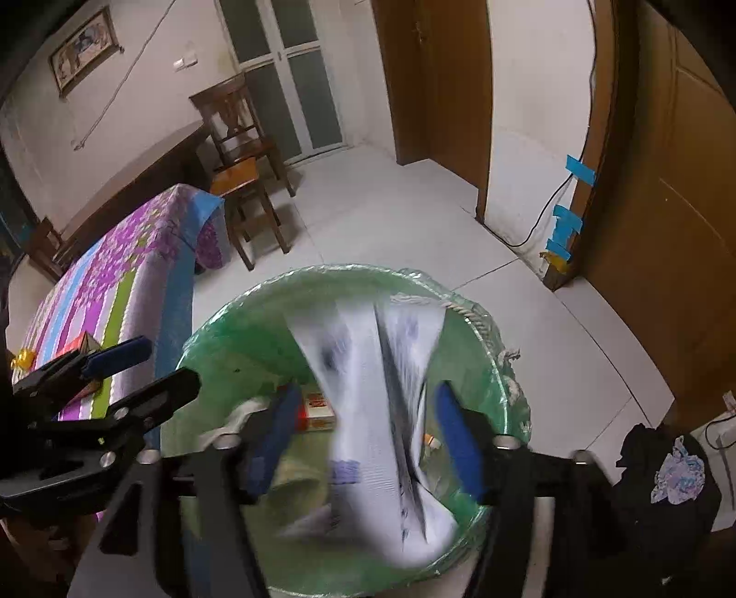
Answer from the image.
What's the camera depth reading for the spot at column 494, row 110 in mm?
approx. 802 mm
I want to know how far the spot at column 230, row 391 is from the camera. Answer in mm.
approx. 235 mm
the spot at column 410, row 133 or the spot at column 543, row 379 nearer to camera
the spot at column 543, row 379
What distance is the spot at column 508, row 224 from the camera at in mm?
approx. 1120 mm
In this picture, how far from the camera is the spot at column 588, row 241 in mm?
approx. 829 mm
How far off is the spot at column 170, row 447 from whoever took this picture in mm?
approx. 164 mm
